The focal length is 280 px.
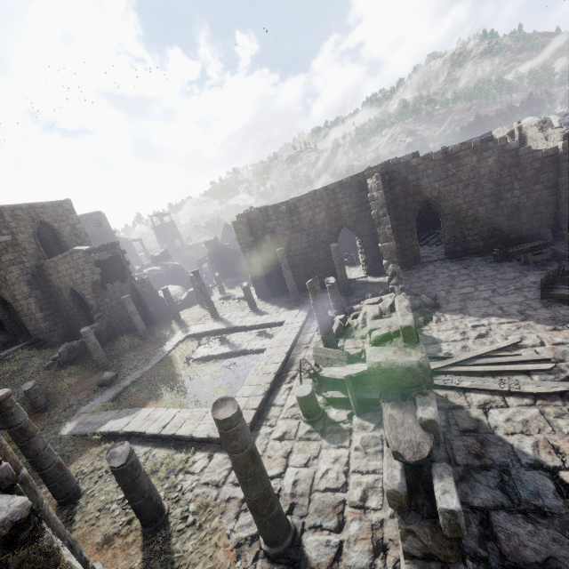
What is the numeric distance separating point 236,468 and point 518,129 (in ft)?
81.0

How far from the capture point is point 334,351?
1088 cm

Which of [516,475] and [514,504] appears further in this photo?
[516,475]

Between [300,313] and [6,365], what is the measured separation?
18.8 m

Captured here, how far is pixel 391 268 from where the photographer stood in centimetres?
1400

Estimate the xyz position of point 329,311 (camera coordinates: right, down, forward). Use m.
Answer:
(2.40, 1.45, 15.21)

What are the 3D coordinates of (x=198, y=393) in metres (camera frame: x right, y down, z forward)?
(-3.76, 4.77, 12.46)

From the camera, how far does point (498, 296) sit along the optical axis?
40.5ft

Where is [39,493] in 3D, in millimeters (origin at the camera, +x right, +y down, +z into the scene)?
(-3723, 3182, 4324)

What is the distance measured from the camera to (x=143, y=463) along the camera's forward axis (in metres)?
9.00

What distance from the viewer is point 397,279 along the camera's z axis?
46.5ft

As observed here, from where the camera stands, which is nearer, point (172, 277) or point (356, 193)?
point (356, 193)

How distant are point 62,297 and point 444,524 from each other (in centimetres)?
2603

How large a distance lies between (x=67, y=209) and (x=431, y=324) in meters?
28.4

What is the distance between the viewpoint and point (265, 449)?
27.2 feet

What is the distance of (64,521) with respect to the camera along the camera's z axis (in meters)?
7.72

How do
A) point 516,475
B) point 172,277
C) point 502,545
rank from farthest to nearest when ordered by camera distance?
point 172,277, point 516,475, point 502,545

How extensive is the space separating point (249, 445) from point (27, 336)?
2742cm

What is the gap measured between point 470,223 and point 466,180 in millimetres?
2568

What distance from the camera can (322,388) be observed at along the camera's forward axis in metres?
10.0

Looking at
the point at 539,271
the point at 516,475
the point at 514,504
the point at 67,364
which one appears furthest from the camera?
the point at 67,364

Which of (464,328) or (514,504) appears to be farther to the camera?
(464,328)

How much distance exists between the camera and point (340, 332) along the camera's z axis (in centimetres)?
1304
